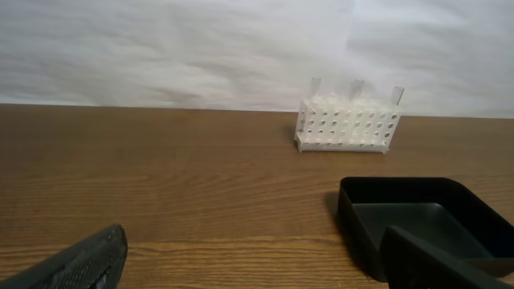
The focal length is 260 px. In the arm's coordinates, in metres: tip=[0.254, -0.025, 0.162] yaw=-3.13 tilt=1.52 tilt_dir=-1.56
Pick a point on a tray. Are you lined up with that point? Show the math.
Tray: pixel (427, 205)
Where the gripper would land, going straight down: below the image
Gap right in the image ≈ 0.266 m
Gap up in the image ≈ 0.228 m
Image right, in the arm's axes = (cos(yaw), sin(yaw)) = (cos(-3.13), sin(-3.13)) = (-1.000, -0.012)
Image up, in the arm's axes = (-sin(yaw), cos(yaw)) = (0.012, -1.000)
Move = gap right × image right + gap up × image up = 0.266 × (-1.000, -0.012) + 0.228 × (0.012, -1.000) = (-0.263, -0.231) m
Target = tip + move = (0.254, -0.025) + (-0.263, -0.231) = (-0.009, -0.256) m
Length of the move = √((-0.263)² + (-0.231)²) = 0.350 m
Lined up (within 0.02 m)? 0.350 ≥ 0.02, so no
